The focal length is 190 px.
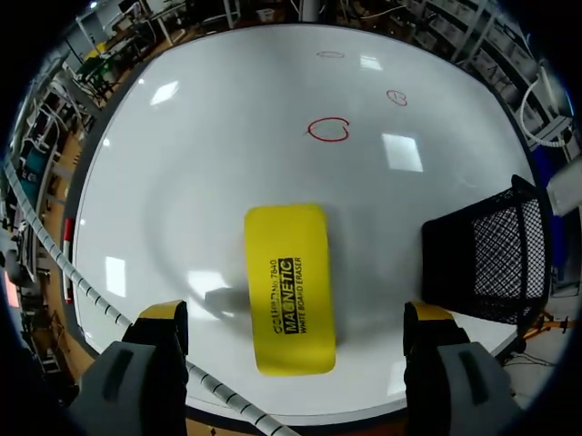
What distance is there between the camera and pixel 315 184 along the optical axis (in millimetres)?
146

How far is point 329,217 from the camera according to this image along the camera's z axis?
0.461 feet

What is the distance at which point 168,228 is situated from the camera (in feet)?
0.46

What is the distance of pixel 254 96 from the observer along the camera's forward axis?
169 millimetres

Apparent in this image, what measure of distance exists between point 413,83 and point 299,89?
0.573 ft

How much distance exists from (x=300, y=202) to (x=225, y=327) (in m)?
0.11

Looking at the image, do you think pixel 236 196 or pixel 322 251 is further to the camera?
pixel 236 196

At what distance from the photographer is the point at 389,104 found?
168 millimetres

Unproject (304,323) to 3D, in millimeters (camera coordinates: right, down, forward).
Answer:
(5, 58, 99)

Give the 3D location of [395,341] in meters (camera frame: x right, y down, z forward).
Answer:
(0.080, 0.096, 0.118)

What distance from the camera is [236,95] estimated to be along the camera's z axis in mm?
171

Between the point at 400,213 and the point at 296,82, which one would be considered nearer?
the point at 400,213

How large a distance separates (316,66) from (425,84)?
0.560 ft

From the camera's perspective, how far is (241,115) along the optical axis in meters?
0.16

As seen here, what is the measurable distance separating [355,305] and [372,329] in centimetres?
2.6

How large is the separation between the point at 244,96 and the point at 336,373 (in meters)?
0.28

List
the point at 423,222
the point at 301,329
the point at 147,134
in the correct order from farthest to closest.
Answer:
the point at 147,134, the point at 423,222, the point at 301,329

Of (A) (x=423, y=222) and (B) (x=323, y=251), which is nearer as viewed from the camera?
(B) (x=323, y=251)

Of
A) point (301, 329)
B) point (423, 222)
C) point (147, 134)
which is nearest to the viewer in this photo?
point (301, 329)

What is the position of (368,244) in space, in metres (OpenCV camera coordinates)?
(0.055, 0.017, 0.136)

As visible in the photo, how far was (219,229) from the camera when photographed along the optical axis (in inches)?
5.49

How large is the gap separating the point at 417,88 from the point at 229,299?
334mm

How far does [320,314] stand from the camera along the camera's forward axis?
10.1cm
